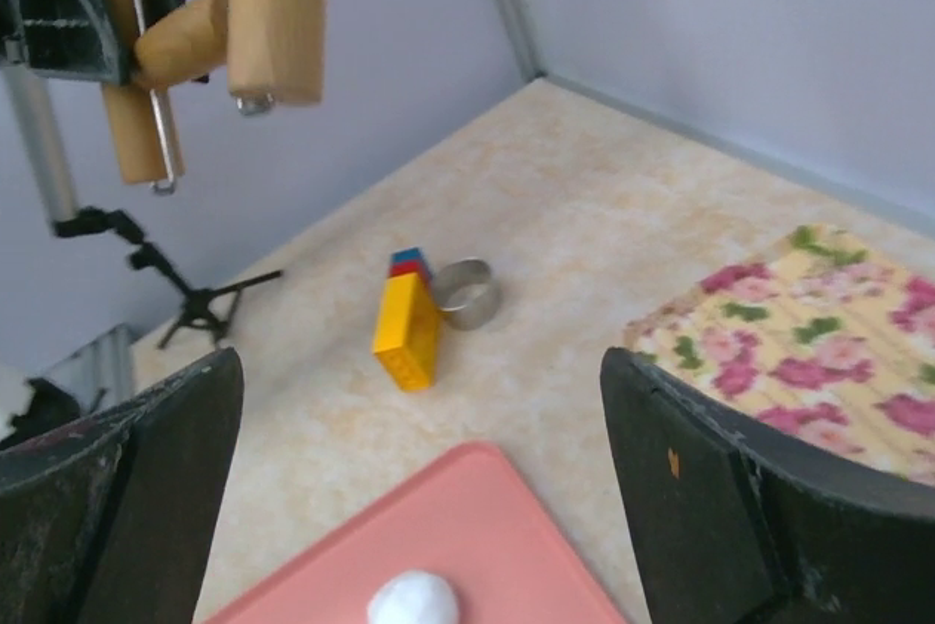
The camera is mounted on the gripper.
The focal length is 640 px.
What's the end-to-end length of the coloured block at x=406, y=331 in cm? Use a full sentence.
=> At its longest, the coloured block at x=406, y=331 measures roughly 11 centimeters.
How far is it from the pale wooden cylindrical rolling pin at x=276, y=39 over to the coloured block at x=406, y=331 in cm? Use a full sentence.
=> Measured in 3D, the distance from the pale wooden cylindrical rolling pin at x=276, y=39 to the coloured block at x=406, y=331 is 42 centimeters.
